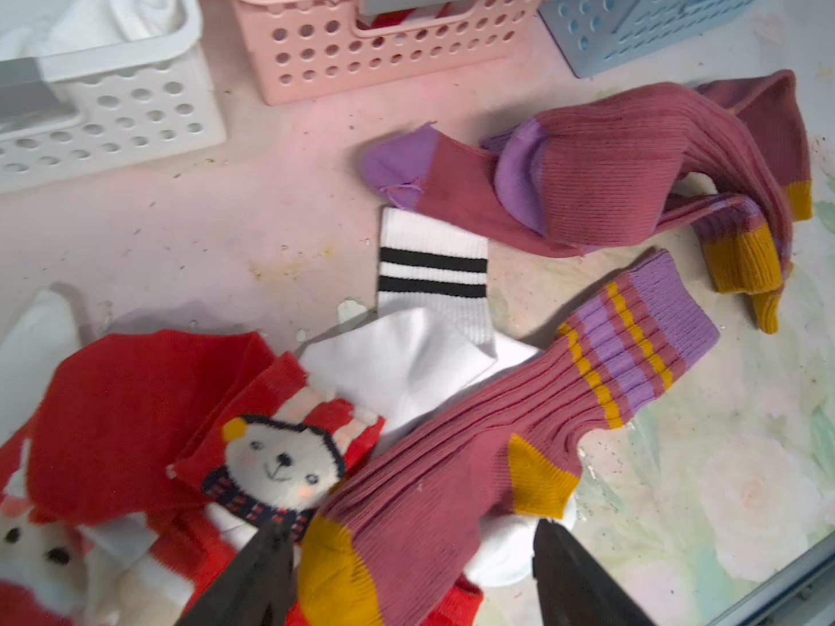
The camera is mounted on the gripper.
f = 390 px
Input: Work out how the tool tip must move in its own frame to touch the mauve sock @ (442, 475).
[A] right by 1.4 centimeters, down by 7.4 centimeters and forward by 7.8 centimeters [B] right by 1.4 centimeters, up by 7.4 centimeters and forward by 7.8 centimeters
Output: A
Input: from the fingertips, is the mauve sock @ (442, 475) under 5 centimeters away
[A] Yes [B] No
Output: B
